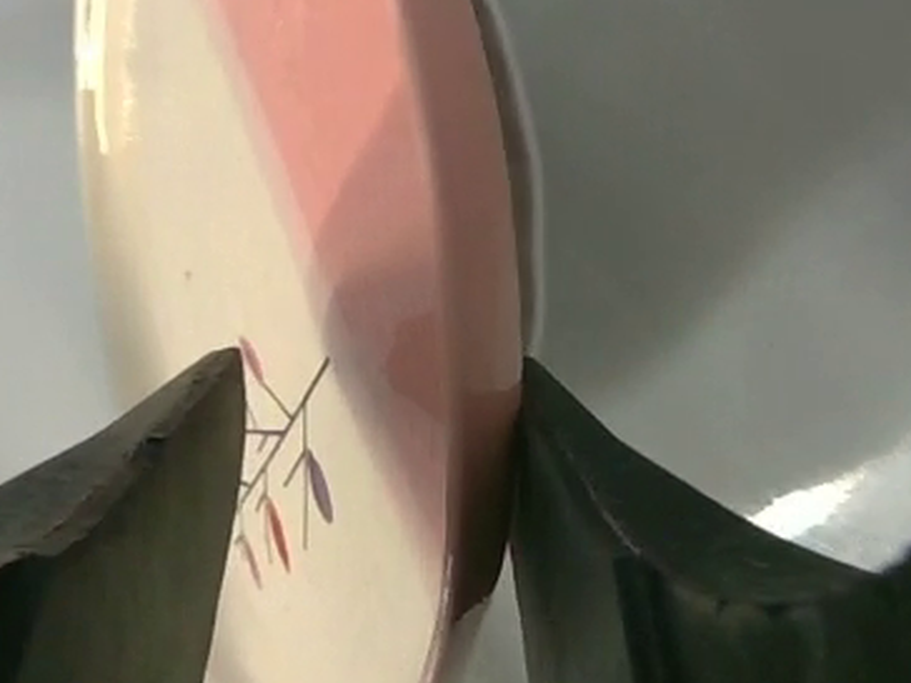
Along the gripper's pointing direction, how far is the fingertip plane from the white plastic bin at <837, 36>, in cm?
around 5.3 cm

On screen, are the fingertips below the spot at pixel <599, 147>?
yes

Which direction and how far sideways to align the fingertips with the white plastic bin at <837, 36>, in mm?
78 mm right

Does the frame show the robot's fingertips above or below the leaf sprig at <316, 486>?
above

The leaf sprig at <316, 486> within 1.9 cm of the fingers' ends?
no

